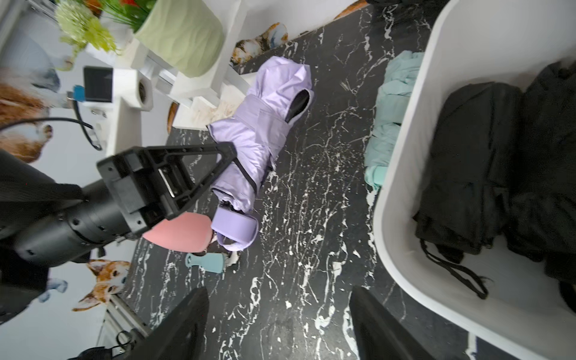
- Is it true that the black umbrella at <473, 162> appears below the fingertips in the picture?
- no
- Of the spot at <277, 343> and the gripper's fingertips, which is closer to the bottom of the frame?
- the spot at <277, 343>
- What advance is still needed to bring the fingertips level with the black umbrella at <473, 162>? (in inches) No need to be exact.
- 5 in
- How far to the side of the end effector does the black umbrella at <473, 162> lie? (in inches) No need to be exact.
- 7 in to the right
